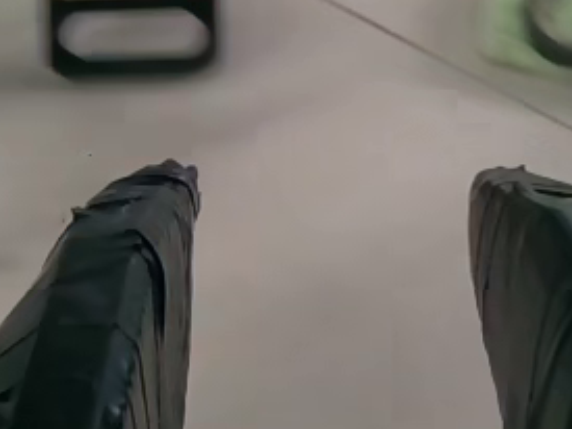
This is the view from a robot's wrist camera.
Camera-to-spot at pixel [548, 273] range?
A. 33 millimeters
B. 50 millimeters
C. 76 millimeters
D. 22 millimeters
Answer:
C. 76 millimeters
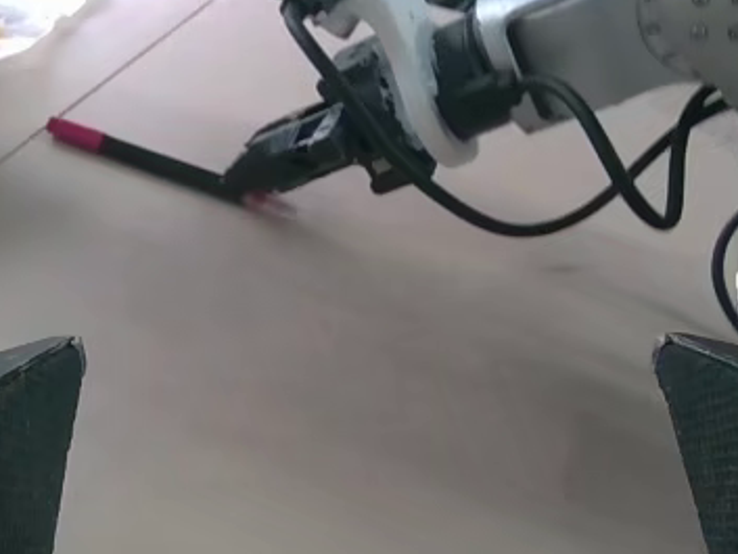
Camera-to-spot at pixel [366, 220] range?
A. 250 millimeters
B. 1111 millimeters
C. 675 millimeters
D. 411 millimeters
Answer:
D. 411 millimeters
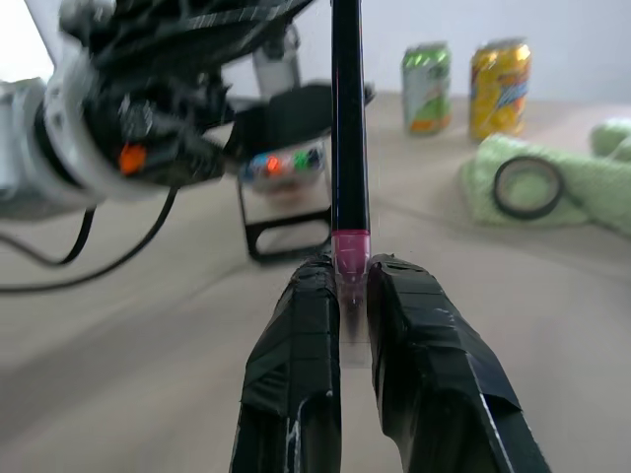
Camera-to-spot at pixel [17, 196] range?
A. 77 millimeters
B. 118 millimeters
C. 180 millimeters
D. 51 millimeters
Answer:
C. 180 millimeters
